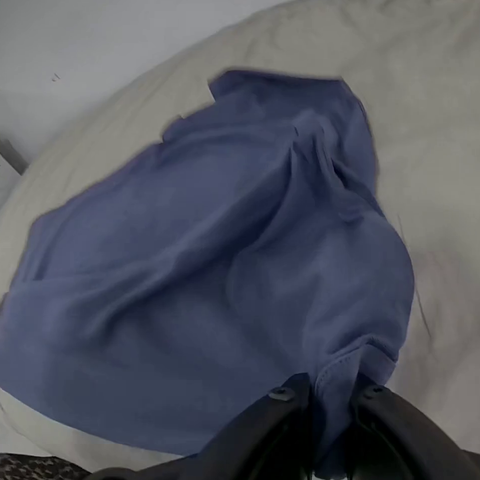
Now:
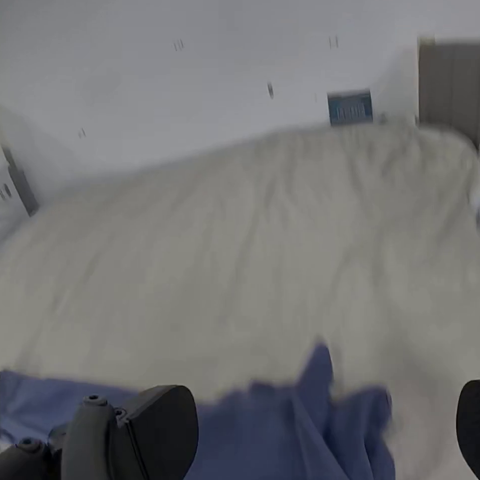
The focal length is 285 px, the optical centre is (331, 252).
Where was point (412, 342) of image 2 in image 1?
[443, 142]
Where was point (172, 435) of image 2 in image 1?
on the gripper
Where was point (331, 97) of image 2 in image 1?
out of view
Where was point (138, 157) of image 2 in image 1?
[118, 78]
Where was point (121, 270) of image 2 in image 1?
[96, 167]
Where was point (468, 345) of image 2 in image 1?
out of view
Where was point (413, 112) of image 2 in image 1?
out of view
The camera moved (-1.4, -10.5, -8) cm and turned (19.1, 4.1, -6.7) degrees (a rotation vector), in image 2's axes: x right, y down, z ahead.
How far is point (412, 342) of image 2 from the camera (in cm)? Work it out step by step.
In image 1: (443, 142)
Lens distortion: too large to triangulate
Estimated depth ≈ 29.8 cm
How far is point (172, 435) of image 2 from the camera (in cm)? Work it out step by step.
In image 1: it moves with the camera, so can't triangulate
Estimated depth ≈ 7.2 cm
